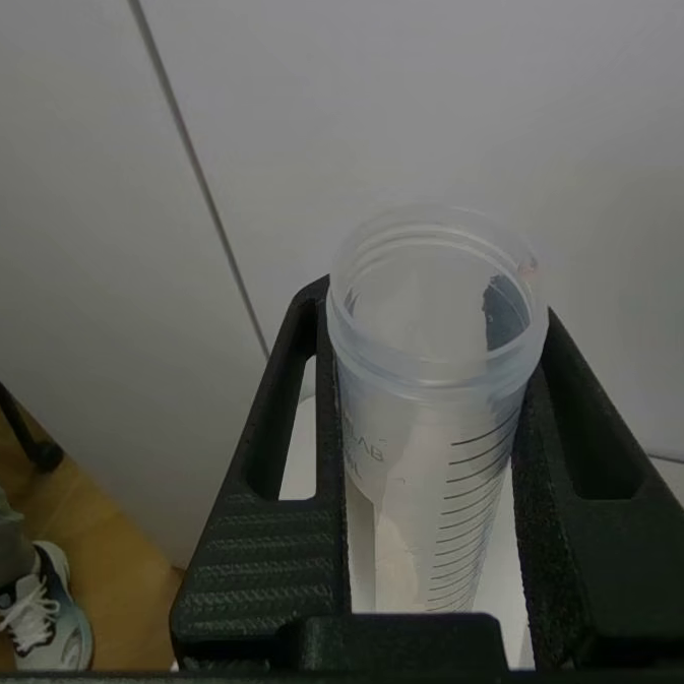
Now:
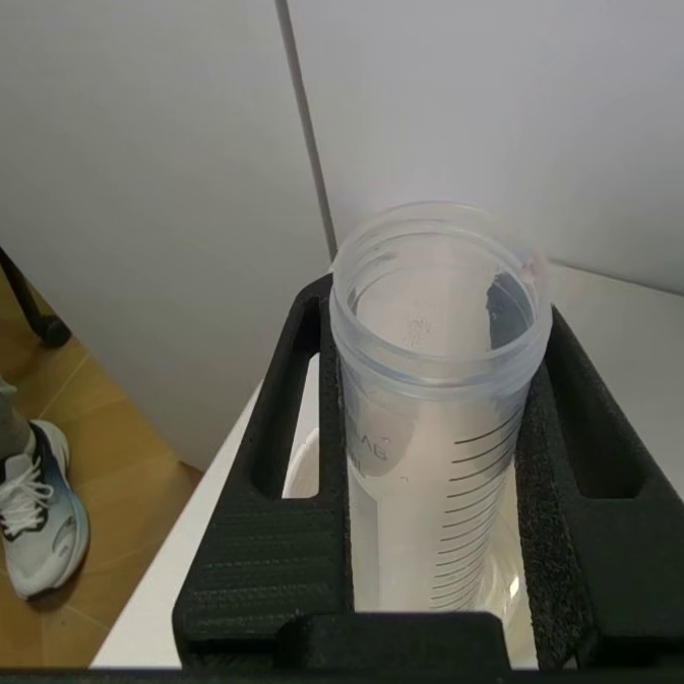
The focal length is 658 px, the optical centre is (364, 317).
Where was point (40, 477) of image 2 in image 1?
[46, 594]
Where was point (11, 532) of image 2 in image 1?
[23, 648]
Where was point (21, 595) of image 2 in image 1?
out of view
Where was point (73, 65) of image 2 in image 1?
[94, 298]
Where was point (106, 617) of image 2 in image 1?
out of view
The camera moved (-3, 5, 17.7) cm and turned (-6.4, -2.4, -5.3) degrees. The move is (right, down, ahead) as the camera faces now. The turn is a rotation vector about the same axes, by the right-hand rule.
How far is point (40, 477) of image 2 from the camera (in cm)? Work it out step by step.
Match in image 1: (46, 594)
Lens distortion: small
Corrected for the turn = (46, 594) rotated by (6.4, 2.4, 5.3) degrees = (71, 480)
Shift in x = 71 - 40 = 31 px
Pixels from centre = 71 - 364 = -293 px
Depth = (focal length · move right - pixels from centre · move ahead) / shift = (658 · (-3) - (-293) · 17.7) / 31 = (-1974 - (-5186.1)) / 31 = 3212.1 / 31 = 103.6 cm
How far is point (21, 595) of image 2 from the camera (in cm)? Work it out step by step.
Match in image 1: out of view, so can't triangulate
Depth by eye ≈ 98.5 cm
